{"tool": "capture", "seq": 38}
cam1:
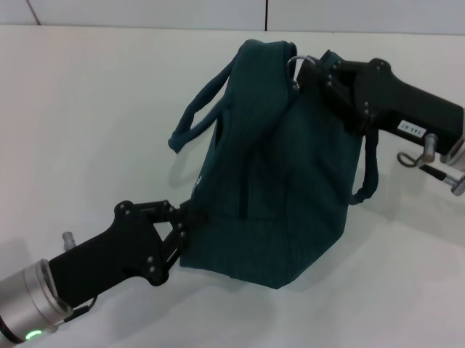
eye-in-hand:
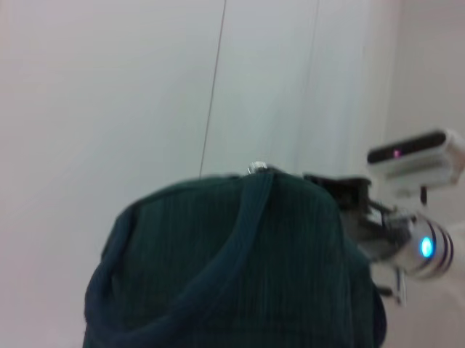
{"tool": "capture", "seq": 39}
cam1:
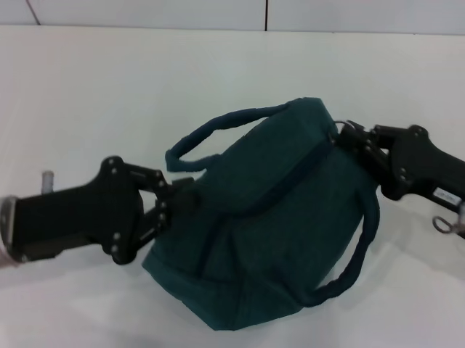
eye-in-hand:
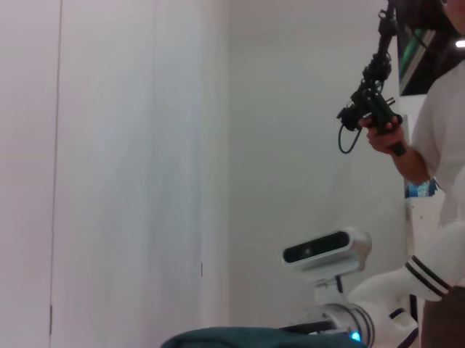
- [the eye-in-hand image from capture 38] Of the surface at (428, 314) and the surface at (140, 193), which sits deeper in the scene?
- The surface at (428, 314).
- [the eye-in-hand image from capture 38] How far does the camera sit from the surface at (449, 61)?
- ~1.70 m.
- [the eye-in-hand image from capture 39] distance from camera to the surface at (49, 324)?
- ~0.67 m.
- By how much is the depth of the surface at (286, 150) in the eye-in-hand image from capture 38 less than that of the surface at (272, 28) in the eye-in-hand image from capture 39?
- 0.88 m.
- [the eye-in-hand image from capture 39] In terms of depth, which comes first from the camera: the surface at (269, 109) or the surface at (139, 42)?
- The surface at (139, 42).
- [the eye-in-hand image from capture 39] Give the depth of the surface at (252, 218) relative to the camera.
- ~1.82 m.
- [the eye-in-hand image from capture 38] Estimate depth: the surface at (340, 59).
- ~1.26 m.
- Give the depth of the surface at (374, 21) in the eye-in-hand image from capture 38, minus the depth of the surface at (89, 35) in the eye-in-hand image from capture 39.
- 0.68 m.
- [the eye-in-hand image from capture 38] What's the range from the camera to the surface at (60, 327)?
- ~0.55 m.
